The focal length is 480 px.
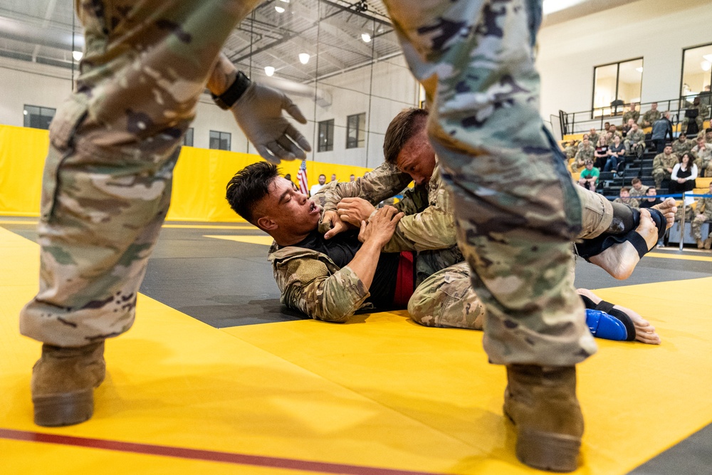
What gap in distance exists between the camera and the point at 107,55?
2.59 feet

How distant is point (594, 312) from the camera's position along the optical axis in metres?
1.76

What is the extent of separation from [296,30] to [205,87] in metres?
16.1

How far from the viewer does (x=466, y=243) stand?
779mm

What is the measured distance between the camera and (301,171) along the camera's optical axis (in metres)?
12.2

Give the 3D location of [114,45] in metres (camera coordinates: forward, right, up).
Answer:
(0.77, -0.39, 0.31)

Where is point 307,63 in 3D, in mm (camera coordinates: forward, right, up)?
(17438, -1733, 6263)

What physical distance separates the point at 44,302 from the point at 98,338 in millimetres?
108

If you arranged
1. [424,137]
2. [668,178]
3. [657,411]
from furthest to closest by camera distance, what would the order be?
[668,178]
[424,137]
[657,411]

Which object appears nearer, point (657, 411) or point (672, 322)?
point (657, 411)

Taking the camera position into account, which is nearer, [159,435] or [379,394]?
[159,435]

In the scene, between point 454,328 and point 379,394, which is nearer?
point 379,394

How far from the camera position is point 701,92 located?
13.6 metres

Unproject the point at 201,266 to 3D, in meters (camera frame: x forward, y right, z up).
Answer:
(3.39, -1.09, -0.20)

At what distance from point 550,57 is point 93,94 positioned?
18.7m

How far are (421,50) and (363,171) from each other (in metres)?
14.7

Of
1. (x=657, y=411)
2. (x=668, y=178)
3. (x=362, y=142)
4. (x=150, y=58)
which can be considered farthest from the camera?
(x=362, y=142)

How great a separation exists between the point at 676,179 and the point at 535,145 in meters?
11.2

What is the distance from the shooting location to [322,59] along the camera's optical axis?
17875mm

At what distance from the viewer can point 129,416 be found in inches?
37.8

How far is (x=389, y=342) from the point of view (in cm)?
159

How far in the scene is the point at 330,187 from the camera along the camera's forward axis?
2439 millimetres

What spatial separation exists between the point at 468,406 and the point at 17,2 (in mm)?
15645
